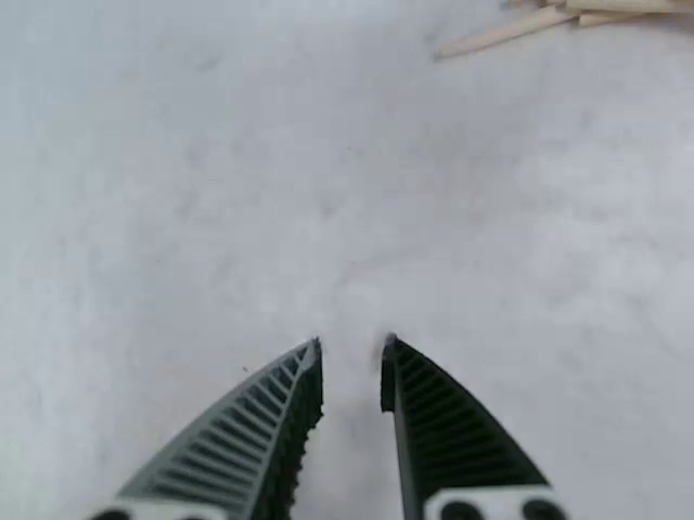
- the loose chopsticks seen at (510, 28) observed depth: 0.150 meters.
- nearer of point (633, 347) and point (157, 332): Point (633, 347).
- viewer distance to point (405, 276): 0.146 meters.
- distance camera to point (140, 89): 0.194 meters.
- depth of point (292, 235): 0.160 meters.
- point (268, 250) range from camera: 0.162 meters.
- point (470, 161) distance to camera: 0.146 meters.
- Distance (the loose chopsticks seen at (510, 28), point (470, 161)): 0.043 meters.
